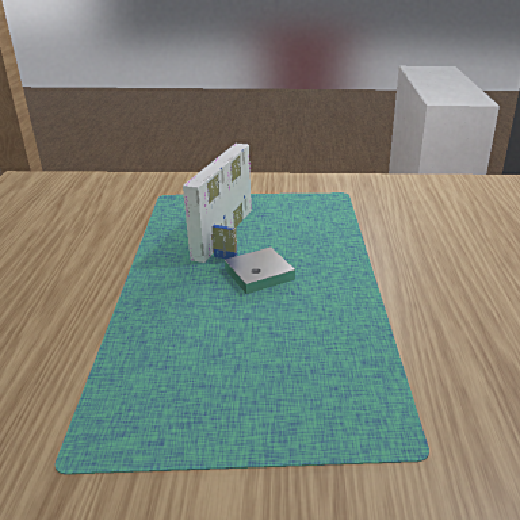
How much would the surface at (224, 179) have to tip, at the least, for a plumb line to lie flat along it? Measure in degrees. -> 0
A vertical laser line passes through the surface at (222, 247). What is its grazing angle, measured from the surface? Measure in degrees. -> 0
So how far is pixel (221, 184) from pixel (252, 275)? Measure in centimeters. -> 16.9
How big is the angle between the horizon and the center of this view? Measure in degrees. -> 31
